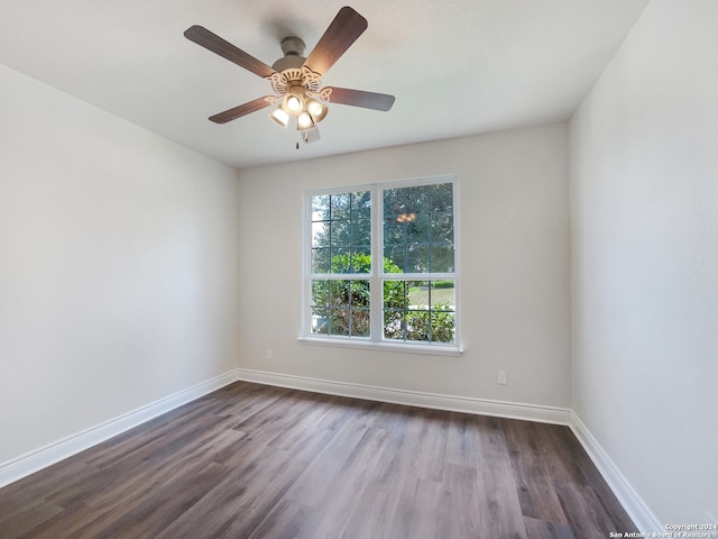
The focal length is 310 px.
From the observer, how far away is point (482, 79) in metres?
2.09

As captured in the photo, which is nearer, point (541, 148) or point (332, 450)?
point (332, 450)

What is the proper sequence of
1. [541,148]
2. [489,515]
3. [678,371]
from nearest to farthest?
[678,371]
[489,515]
[541,148]

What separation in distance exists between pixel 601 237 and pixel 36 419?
158 inches

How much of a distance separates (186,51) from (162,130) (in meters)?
1.31

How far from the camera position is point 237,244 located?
12.8ft

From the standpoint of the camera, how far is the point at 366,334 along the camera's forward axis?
3410 millimetres

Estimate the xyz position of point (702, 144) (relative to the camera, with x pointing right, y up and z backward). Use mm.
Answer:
(1328, 483, -1183)

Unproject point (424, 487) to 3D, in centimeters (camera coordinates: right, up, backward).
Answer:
(41, -135, -190)

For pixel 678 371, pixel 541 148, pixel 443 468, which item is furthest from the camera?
pixel 541 148

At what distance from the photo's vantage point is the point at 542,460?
2158 millimetres

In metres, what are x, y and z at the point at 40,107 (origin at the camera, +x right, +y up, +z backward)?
(-2.20, 1.12, -2.12)

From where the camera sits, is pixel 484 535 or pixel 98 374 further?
pixel 98 374

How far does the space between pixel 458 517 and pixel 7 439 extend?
2.79m

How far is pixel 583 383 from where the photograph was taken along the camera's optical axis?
7.81ft

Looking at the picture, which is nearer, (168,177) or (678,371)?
(678,371)

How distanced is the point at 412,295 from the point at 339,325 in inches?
36.3

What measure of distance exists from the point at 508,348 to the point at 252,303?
9.51 feet

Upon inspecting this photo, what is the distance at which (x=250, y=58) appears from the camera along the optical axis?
1.48 metres

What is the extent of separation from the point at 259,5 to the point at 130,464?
296cm

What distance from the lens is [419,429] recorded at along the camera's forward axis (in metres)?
2.61

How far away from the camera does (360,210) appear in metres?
3.47

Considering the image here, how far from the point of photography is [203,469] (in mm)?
2086
